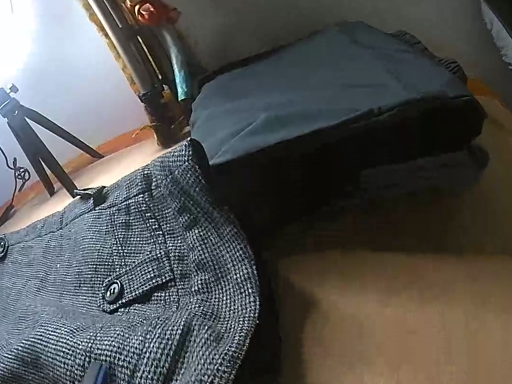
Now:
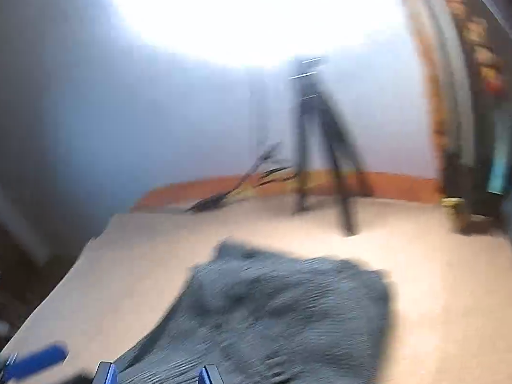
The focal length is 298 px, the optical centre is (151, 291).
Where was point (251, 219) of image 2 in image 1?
[26, 216]
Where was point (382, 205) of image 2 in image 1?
[104, 163]
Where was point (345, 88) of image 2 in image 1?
[59, 90]
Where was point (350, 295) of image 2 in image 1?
[40, 239]
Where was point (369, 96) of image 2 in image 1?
[77, 86]
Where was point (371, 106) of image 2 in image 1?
[82, 92]
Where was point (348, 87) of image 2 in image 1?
[61, 88]
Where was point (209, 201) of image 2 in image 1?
[6, 214]
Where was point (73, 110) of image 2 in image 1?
out of view
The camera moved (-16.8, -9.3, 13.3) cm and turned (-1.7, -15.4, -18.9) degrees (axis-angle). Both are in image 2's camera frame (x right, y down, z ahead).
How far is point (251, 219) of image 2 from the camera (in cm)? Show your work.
Same point in image 1: (26, 216)
Lens distortion: too large to triangulate
Depth ≈ 38.0 cm
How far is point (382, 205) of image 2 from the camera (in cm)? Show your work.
Same point in image 1: (104, 163)
Lens distortion: too large to triangulate
Depth ≈ 26.0 cm
